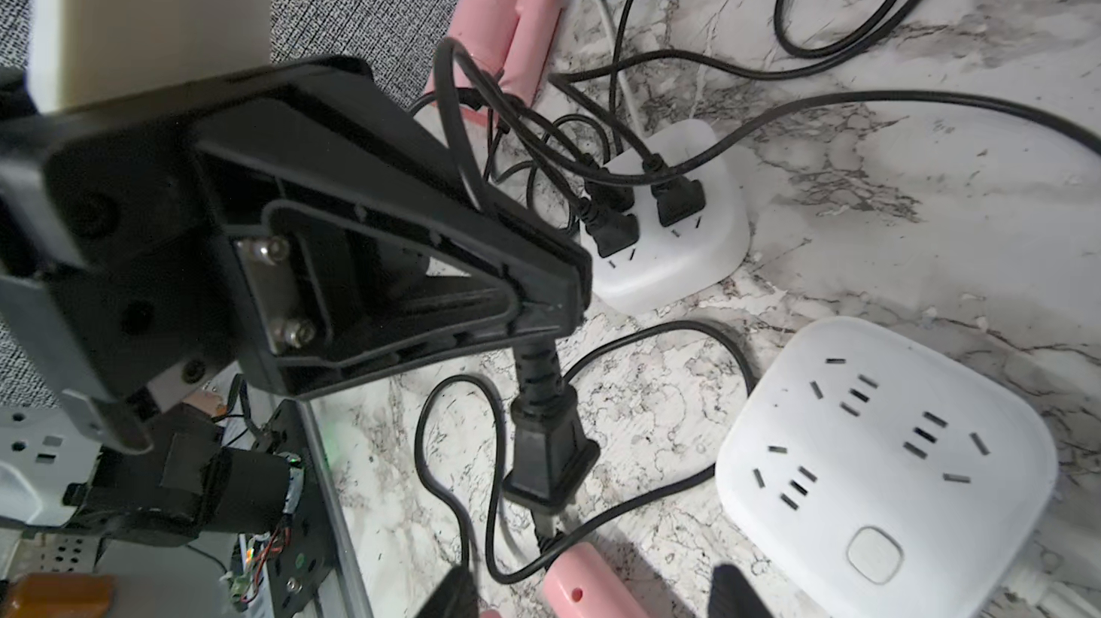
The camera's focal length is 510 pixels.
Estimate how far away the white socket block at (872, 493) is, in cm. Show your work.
Real span: about 9.7 cm
Opposite edges: (809, 594), (956, 362)
Apparent span = sqrt((956 - 809)^2 + (594 - 362)^2) = 275 px
Depth = focal length * real span / apparent span = 510 * 9.7 / 275 = 18.0 cm
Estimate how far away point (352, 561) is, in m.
0.389
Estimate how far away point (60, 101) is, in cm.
9.4
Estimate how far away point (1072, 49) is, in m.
0.230
